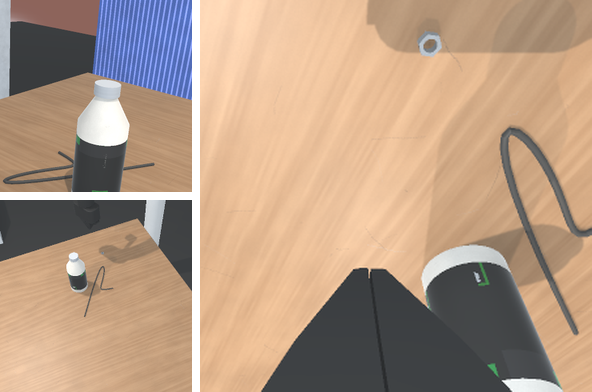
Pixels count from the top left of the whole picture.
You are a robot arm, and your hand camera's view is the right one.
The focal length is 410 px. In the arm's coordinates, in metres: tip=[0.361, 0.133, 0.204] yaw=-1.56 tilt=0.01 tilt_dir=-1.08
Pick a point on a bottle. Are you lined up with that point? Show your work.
Bottle: pixel (498, 328)
Where the gripper would land: (350, 86)
Error right in the picture ≈ 0.084 m
Error up in the picture ≈ -0.116 m
Picture right, in the arm's axes = (cos(yaw), sin(yaw)) = (cos(-1.56), sin(-1.56)) = (0.011, -1.000)
Picture up, in the arm's axes = (-sin(yaw), cos(yaw)) = (1.000, 0.011)
Move = error right × picture right + error up × picture up = 0.084 × (0.011, -1.000) + (-0.116) × (1.000, 0.011) = (-0.115, -0.085) m
Target = tip + move = (0.361, 0.133) + (-0.115, -0.085) = (0.246, 0.048) m
Distance to move = √((-0.115)² + (-0.085)²) = 0.143 m
Lined up (within 0.02 m)? 0.143 ≥ 0.02, so no
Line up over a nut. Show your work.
Nut: pixel (434, 47)
Where the gripper would land: (350, 86)
Error right in the picture ≈ 0.038 m
Error up in the picture ≈ 0.021 m
Picture right, in the arm's axes = (cos(yaw), sin(yaw)) = (cos(-1.56), sin(-1.56)) = (0.011, -1.000)
Picture up, in the arm's axes = (-sin(yaw), cos(yaw)) = (1.000, 0.011)
Move = error right × picture right + error up × picture up = 0.038 × (0.011, -1.000) + 0.021 × (1.000, 0.011) = (0.021, -0.038) m
Target = tip + move = (0.361, 0.133) + (0.021, -0.038) = (0.382, 0.095) m
Distance to move = √(0.021² + (-0.038)²) = 0.043 m
Lined up to begin with (within 0.02 m)? 0.043 ≥ 0.02, so no
